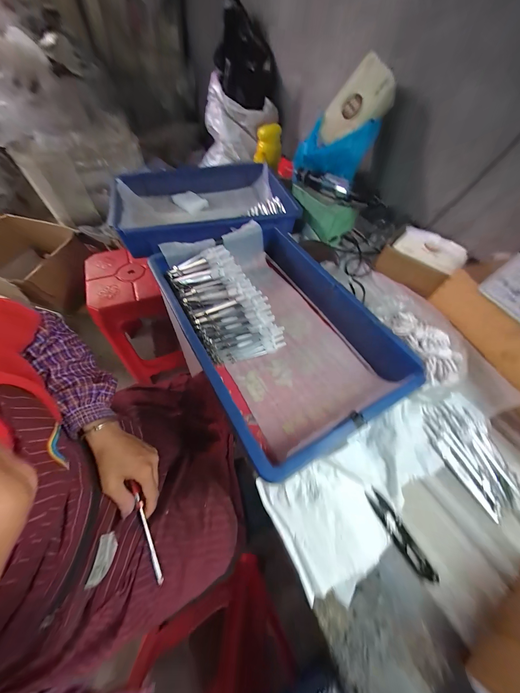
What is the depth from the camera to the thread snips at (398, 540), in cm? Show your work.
Edges: (371, 488), (434, 583)
Real span parallel to the image plane ≈ 14.0 cm
Apparent span = √((434 − 371)² + (583 − 488)²) = 114 px
Focal length ≈ 220 px
Distance from the camera = focal length × real span / apparent span = 220 × 14.0 / 114 = 27.0 cm
